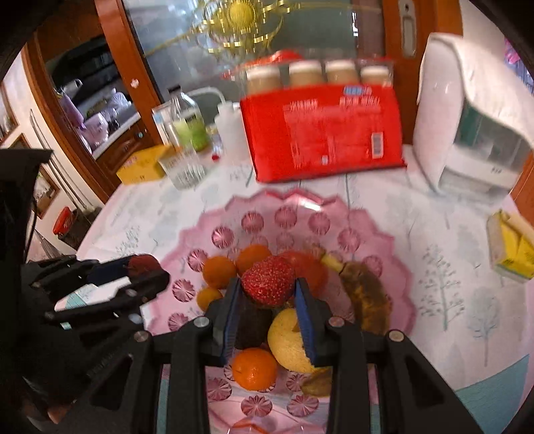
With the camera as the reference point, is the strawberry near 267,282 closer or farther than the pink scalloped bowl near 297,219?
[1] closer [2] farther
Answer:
[1]
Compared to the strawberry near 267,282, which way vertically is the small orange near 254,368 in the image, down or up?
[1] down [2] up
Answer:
[1]
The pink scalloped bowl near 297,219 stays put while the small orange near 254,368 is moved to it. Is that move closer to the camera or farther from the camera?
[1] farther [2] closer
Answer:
[1]
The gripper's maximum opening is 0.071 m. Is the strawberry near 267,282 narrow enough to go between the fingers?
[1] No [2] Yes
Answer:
[2]
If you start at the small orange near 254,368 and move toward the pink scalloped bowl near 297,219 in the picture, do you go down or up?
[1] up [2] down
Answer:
[1]
